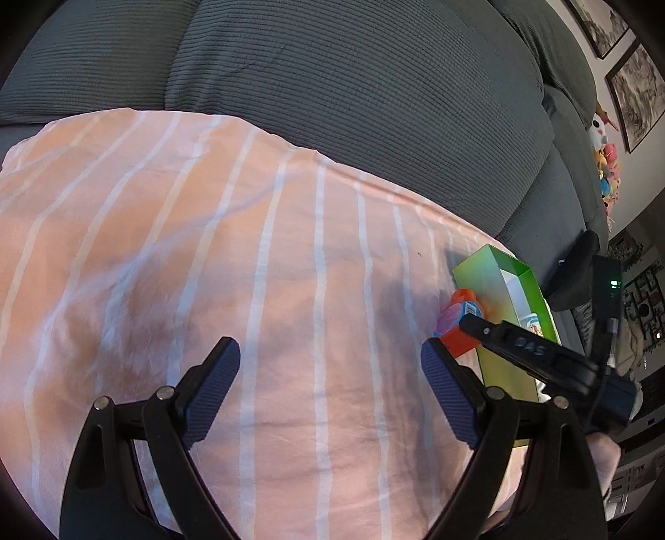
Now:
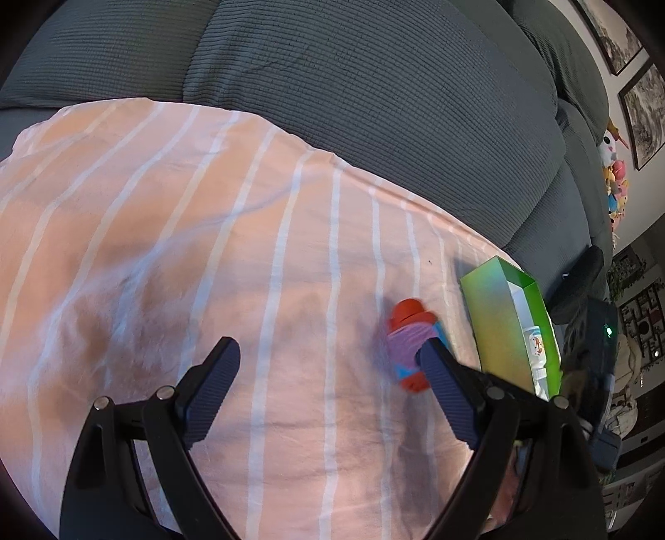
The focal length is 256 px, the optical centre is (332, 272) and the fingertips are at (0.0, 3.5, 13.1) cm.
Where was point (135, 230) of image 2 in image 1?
[121, 236]
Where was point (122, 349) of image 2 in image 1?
[111, 354]
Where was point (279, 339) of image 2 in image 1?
[266, 338]
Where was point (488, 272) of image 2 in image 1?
[480, 261]
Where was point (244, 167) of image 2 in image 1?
[226, 169]
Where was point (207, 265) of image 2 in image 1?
[191, 267]
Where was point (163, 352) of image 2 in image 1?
[151, 355]
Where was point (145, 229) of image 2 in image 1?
[130, 235]
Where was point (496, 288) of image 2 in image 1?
[489, 276]
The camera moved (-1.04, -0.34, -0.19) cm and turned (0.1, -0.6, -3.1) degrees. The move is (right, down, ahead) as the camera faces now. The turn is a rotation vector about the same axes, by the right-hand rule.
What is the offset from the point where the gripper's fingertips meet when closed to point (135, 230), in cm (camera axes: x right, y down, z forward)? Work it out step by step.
Match in image 1: (121, 236)
Lens distortion: too large to triangulate
Depth by eye: about 14.2 cm
Right of the camera: about -14.2 cm
Down from the camera: about -3.0 cm
Offset = (right, down, depth) - fingertips = (-14.2, -3.0, 14.2) - (0.0, 3.5, 13.1) = (-14.2, -6.5, 1.1) cm
Between the fingers? no
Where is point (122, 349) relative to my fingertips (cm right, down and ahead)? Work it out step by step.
Match in image 1: (111, 354)
Lens distortion: too large to triangulate
Depth by eye: about 11.5 cm
Right of the camera: about -13.3 cm
Down from the camera: about 4.9 cm
Offset = (right, down, depth) - fingertips = (-13.3, 4.9, 11.5) - (0.0, 3.5, 13.1) = (-13.3, 1.4, -1.6) cm
Between the fingers? no
